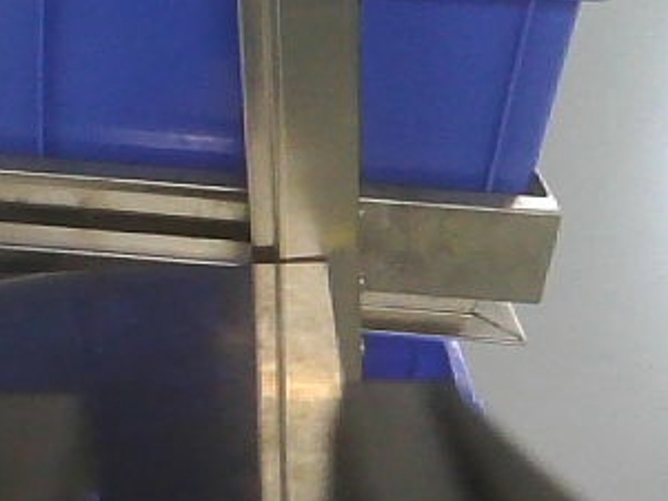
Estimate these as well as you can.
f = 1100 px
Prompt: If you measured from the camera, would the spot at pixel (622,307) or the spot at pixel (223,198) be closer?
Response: The spot at pixel (223,198)

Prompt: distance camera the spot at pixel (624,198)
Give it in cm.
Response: 223.9 cm

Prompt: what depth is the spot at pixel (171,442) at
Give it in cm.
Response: 49.7 cm

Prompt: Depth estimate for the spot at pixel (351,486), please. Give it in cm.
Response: 10.1 cm

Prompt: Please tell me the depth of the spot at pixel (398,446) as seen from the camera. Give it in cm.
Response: 10.4 cm

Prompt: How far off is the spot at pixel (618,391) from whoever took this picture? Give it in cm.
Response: 172.1 cm

